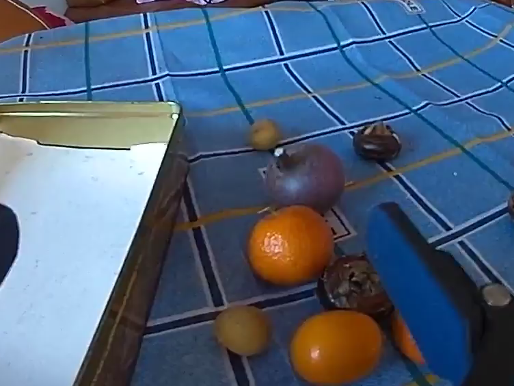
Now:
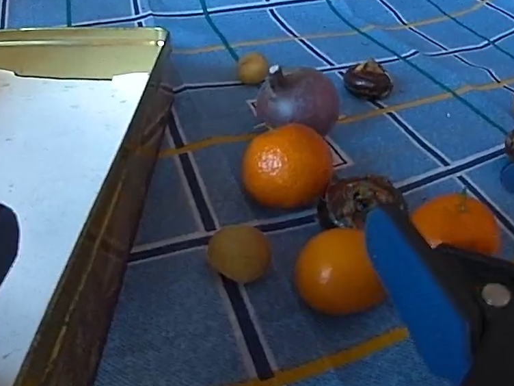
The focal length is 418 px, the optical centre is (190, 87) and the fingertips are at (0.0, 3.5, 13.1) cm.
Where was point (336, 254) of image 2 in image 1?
[328, 334]
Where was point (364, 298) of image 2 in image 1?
[353, 371]
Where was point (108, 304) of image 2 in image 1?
[126, 374]
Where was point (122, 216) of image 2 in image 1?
[140, 292]
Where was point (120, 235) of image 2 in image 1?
[138, 310]
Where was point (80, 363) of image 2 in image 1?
out of view
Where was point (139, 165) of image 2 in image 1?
[155, 241]
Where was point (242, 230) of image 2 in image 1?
[246, 309]
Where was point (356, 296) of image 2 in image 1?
[345, 370]
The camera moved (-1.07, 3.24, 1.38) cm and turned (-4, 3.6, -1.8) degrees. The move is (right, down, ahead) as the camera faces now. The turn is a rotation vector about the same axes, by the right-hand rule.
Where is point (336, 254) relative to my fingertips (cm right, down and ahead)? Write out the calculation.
In image 1: (328, 334)
Lens distortion: too large to triangulate
Depth by eye: about 13.9 cm
Right of the camera: about 5.4 cm
Down from the camera: about 6.1 cm
Offset = (right, down, depth) - fingertips = (5.4, 6.1, 13.9) - (0.0, 3.5, 13.1) = (5.4, 2.6, 0.8) cm
Between the fingers? no
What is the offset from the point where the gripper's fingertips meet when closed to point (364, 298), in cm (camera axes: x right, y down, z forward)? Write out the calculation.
In image 1: (353, 371)
Lens distortion: too large to triangulate
Depth by eye: about 13.1 cm
Right of the camera: about 6.5 cm
Down from the camera: about 7.8 cm
Offset = (right, down, depth) - fingertips = (6.5, 7.8, 13.1) - (0.0, 3.5, 13.1) = (6.5, 4.3, 0.0) cm
Between the fingers? no
